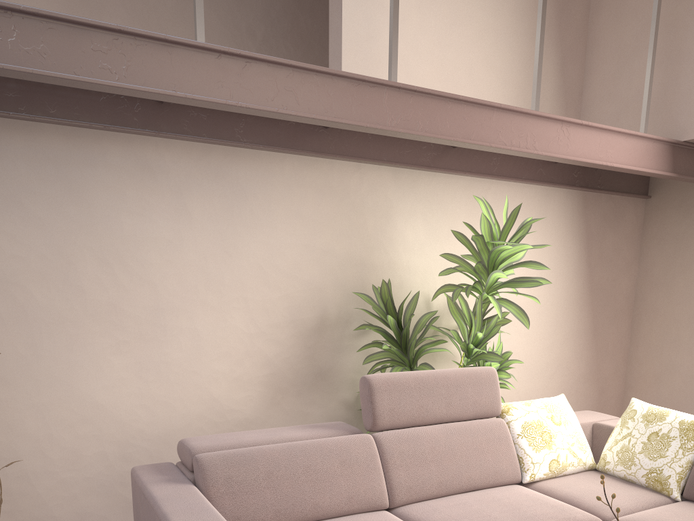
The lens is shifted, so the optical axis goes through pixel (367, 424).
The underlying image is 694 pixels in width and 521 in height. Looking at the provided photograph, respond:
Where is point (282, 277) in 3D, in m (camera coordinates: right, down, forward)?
(-0.48, -0.82, 3.43)

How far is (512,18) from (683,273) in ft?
6.99

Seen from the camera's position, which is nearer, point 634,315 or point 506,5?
point 506,5

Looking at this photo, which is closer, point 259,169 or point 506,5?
point 259,169

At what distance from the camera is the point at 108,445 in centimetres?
315

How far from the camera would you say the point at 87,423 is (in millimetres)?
3078

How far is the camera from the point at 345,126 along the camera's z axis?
8.89 feet

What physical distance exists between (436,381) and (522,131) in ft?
4.60

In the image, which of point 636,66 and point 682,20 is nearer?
point 682,20

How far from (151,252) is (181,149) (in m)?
0.53

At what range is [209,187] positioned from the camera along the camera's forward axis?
3.14 m

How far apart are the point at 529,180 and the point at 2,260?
316cm

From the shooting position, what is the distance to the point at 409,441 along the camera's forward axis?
284 cm

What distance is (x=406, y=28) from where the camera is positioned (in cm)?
360

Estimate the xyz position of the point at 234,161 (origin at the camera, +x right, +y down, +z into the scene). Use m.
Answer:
(-0.69, -1.36, 3.17)

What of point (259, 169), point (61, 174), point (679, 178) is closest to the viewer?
point (61, 174)

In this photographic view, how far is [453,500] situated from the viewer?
2803 mm

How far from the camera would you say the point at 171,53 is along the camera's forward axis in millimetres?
2301

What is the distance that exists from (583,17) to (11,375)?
4.28 m

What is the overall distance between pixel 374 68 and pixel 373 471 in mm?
2414

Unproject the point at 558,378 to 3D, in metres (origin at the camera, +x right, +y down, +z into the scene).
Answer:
(1.45, -0.35, 4.67)

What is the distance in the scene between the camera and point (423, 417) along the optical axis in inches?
115

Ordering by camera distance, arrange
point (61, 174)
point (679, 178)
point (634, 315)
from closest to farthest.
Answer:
1. point (61, 174)
2. point (679, 178)
3. point (634, 315)
